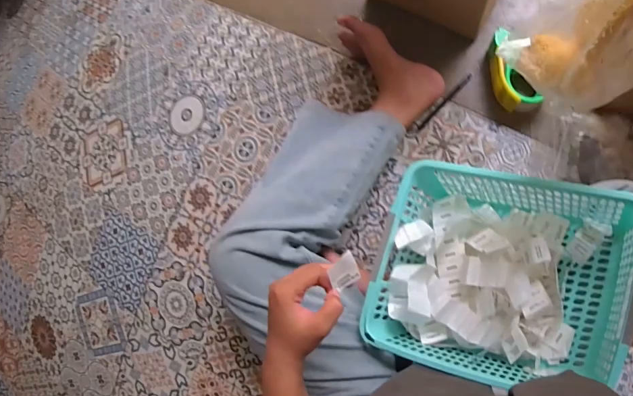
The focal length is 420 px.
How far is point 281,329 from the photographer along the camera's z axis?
1.255 ft

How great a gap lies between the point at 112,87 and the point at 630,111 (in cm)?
102.2

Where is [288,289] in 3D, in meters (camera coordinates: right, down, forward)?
(-0.029, 0.084, 0.380)

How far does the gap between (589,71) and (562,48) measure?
0.127ft

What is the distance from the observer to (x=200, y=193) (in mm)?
731

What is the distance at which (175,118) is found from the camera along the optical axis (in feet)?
2.498

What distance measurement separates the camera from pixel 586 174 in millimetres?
578

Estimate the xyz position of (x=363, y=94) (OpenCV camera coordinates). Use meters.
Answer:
(0.077, -0.178, 0.698)

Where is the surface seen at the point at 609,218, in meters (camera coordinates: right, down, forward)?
(0.363, 0.036, 0.429)

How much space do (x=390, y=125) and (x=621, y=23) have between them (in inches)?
15.16

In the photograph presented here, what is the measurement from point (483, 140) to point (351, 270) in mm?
374

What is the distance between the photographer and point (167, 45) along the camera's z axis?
2.635ft

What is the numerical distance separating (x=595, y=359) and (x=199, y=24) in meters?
0.903

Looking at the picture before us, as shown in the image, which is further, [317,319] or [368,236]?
[368,236]

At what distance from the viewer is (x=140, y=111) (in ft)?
2.583

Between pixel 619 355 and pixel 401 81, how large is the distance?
491mm

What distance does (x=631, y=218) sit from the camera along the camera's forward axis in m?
0.379

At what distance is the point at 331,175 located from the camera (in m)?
0.579

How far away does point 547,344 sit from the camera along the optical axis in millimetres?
439
